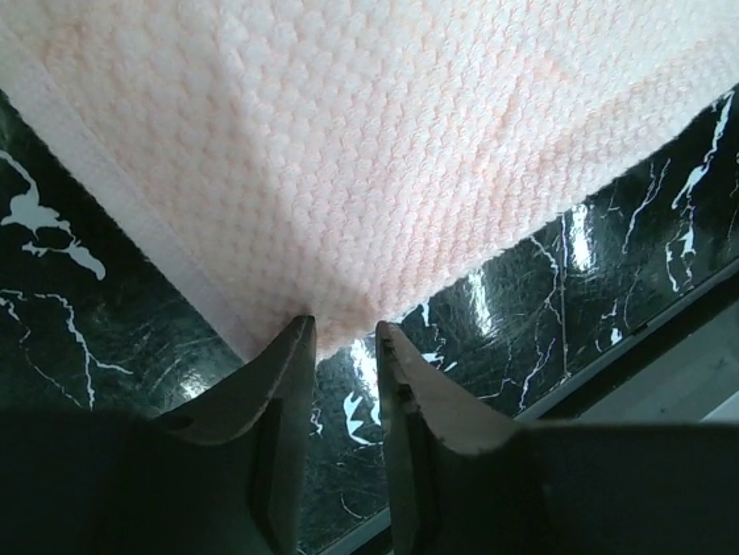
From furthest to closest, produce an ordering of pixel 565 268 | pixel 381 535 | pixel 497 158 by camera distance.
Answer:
pixel 381 535
pixel 565 268
pixel 497 158

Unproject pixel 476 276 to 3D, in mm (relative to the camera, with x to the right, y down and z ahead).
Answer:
(39, -1, 190)

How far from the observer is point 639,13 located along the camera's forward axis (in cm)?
14.4

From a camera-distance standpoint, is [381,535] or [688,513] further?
[381,535]

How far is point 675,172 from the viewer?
217 millimetres

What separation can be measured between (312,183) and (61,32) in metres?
0.059

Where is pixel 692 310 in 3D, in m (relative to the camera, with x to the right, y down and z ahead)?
(0.185, 0.019, 0.299)

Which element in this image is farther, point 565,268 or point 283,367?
point 565,268

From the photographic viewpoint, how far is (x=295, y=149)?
4.66 inches

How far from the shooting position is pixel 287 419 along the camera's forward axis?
3.86 inches

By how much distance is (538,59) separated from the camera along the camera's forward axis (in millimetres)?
135

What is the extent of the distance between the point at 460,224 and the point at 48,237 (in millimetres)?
107

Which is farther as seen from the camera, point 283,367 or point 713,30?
point 713,30

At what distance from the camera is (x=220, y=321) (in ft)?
0.447

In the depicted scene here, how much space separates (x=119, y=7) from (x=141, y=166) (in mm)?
31

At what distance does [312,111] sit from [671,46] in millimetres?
115

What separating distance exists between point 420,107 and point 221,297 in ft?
0.230

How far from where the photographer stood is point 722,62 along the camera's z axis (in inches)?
6.57

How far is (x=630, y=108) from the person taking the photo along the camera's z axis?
0.158 metres

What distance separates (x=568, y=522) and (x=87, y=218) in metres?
0.116

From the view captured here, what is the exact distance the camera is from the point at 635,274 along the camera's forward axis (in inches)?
9.62

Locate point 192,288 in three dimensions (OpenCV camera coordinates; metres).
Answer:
(-0.044, 0.003, 0.127)

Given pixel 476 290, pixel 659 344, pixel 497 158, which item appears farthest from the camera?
pixel 659 344
